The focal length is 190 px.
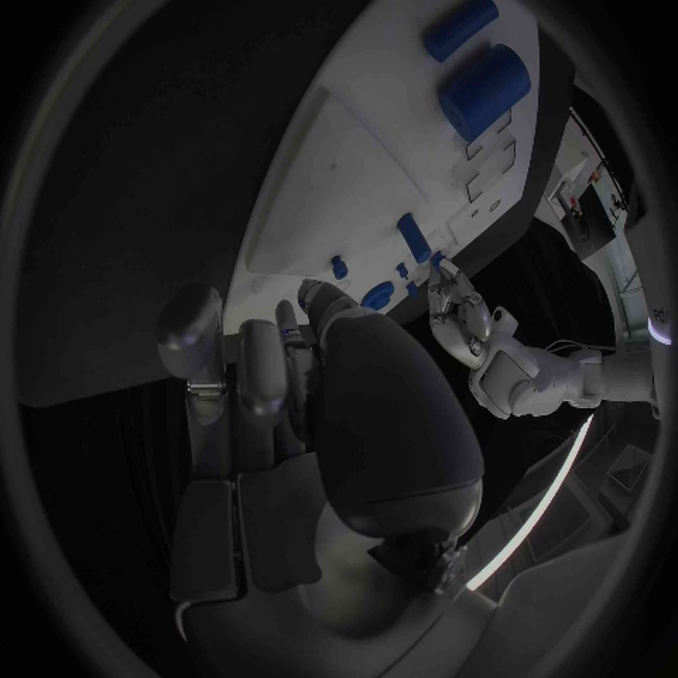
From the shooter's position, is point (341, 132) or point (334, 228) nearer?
point (341, 132)

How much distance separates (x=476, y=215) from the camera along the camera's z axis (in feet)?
0.707

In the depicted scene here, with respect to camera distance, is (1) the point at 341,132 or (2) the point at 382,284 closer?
(1) the point at 341,132

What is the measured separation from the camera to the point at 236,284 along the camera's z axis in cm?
15.1

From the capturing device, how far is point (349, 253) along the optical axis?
0.552ft

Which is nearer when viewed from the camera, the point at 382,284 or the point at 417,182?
the point at 417,182

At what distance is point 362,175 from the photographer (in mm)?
102

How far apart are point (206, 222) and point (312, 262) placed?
3.39 inches

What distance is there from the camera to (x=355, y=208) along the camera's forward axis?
0.123 m

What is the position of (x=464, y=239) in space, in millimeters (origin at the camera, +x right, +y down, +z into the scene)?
(238, -146, 283)

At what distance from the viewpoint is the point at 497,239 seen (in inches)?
14.78

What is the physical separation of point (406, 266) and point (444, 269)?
6.2 centimetres

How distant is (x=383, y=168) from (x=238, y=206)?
96mm

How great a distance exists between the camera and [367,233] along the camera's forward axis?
6.08 inches

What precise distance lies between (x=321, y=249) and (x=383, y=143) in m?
0.079

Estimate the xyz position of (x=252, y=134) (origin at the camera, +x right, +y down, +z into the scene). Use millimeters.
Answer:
(-43, -86, 72)

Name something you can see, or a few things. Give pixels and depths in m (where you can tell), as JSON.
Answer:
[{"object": "blue cylinder", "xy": [485, 88]}, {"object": "task board", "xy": [367, 157], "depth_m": 0.092}]

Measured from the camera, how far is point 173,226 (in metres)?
0.086
